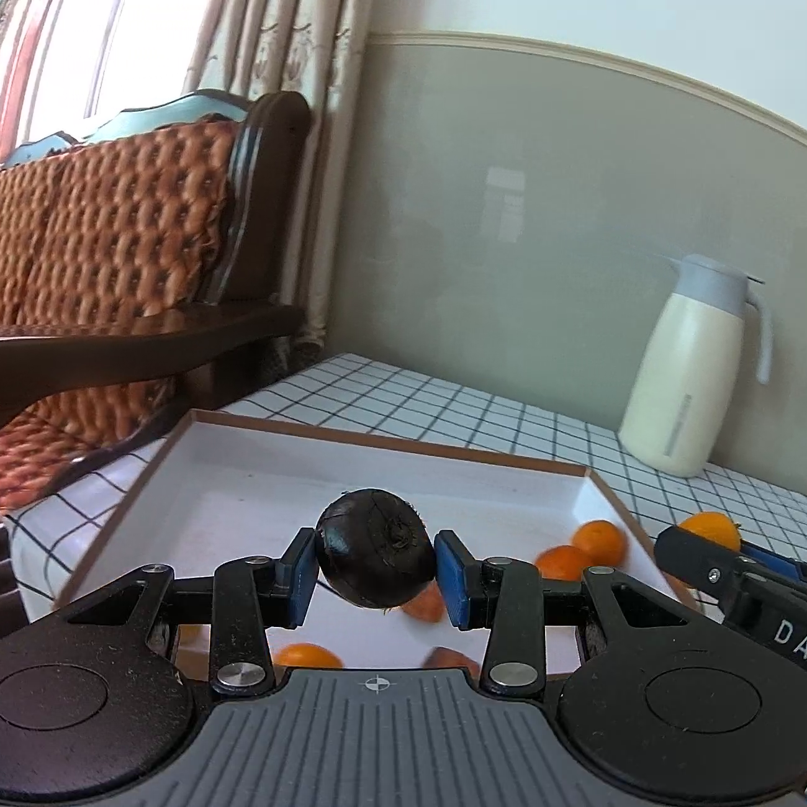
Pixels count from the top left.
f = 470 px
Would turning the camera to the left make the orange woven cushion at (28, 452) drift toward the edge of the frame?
No

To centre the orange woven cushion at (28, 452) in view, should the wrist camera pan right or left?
Left

